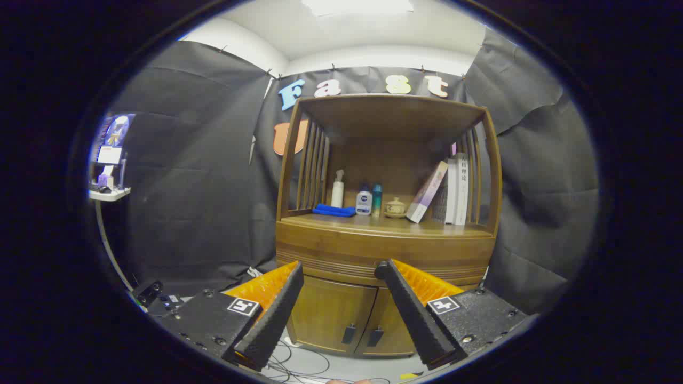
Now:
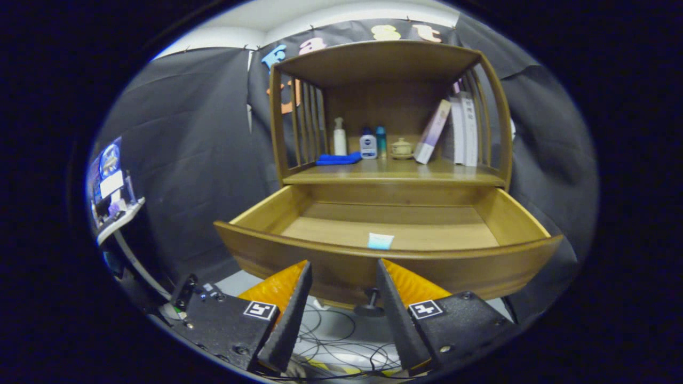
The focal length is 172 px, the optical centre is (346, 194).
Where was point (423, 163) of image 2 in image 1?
[415, 222]
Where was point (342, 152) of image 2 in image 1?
[338, 205]
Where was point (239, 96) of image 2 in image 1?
[249, 123]
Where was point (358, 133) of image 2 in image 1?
[356, 189]
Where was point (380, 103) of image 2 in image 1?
[381, 161]
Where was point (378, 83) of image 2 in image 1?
[382, 141]
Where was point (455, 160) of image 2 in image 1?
[446, 219]
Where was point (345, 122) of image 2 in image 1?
[345, 176]
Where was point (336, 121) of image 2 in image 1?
[338, 173]
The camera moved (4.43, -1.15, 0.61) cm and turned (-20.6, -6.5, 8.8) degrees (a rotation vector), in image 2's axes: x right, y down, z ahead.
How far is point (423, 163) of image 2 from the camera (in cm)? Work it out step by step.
In image 1: (415, 222)
Lens distortion: too large to triangulate
Depth by eye: about 47.0 cm
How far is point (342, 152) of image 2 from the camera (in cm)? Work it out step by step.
In image 1: (338, 205)
Lens distortion: too large to triangulate
Depth by eye: about 64.7 cm
